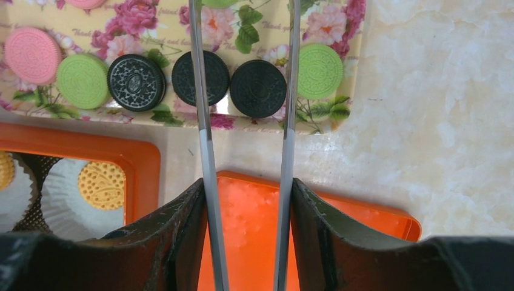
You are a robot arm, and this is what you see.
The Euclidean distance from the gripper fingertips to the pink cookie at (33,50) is 8 in.
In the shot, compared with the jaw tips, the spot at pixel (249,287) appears lower.
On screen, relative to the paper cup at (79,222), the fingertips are higher.
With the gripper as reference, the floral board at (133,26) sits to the left.
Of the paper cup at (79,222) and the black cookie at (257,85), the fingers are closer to the black cookie.
